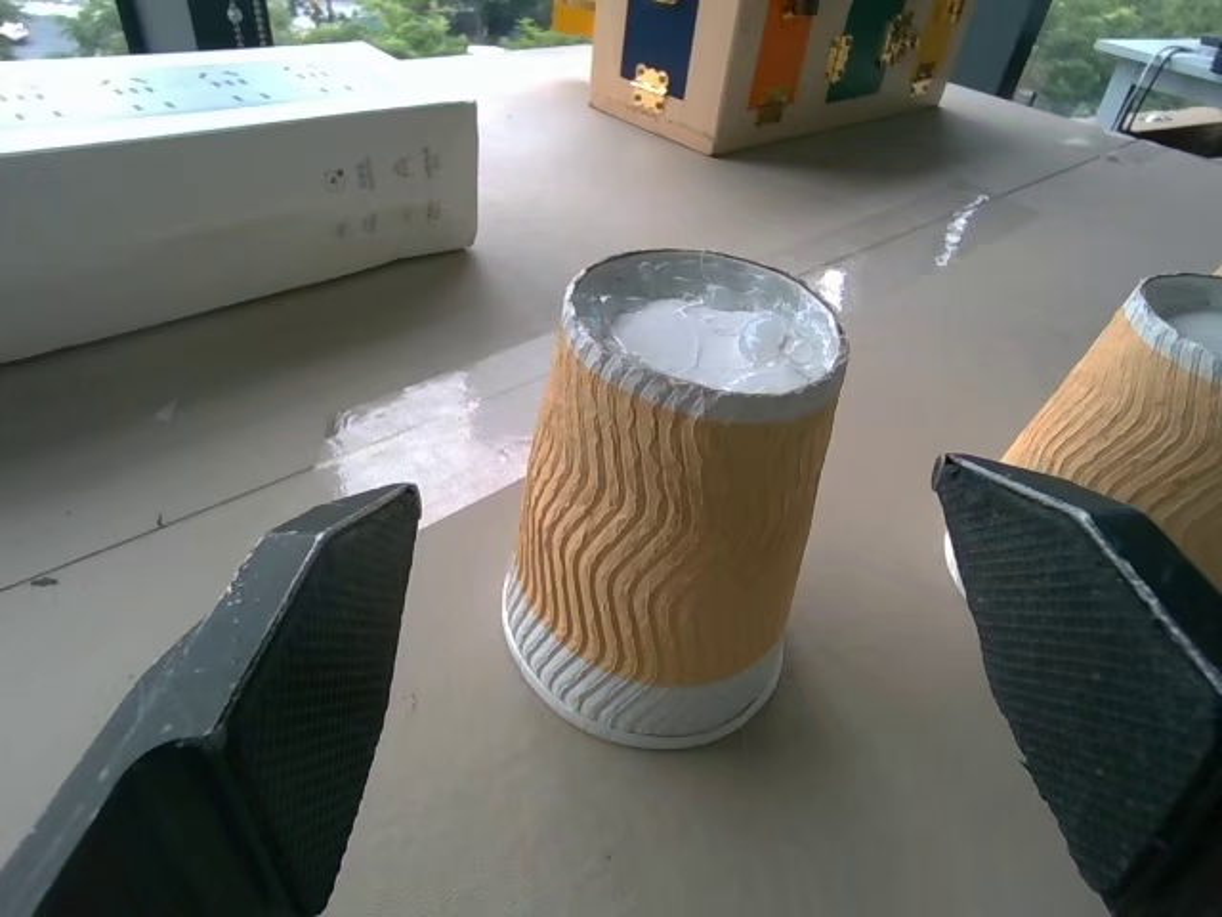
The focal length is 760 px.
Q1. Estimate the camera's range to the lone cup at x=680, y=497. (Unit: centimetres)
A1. 12.6

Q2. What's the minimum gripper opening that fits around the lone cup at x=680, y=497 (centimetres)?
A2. 5.5

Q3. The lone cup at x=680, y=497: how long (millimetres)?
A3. 103

